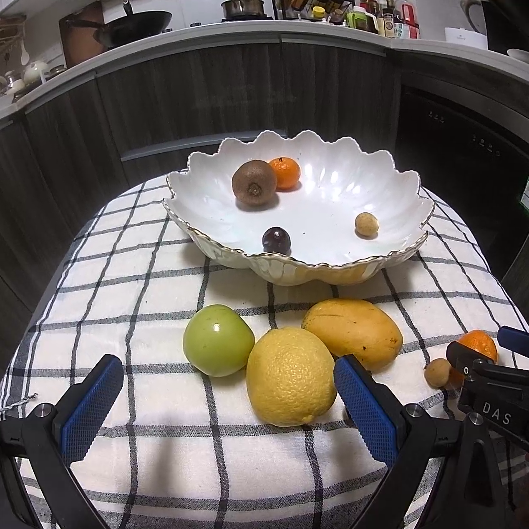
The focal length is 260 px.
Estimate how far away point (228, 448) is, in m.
0.140
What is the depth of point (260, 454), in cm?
13.5
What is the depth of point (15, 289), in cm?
69.0
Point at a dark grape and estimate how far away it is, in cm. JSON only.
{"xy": [276, 240], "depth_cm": 23.2}
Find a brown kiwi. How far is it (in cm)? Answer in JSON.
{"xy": [253, 181], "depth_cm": 27.4}
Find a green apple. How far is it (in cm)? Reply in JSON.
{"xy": [218, 341], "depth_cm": 15.2}
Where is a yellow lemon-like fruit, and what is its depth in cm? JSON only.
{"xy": [290, 366], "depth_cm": 12.6}
